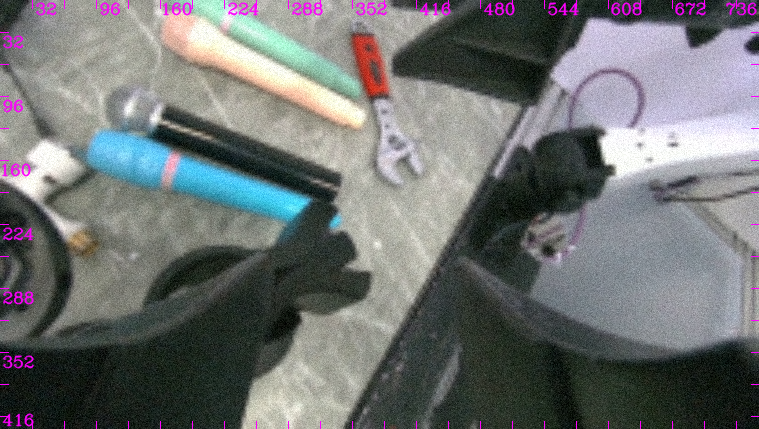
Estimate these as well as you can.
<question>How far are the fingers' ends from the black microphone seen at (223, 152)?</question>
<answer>286 mm.</answer>
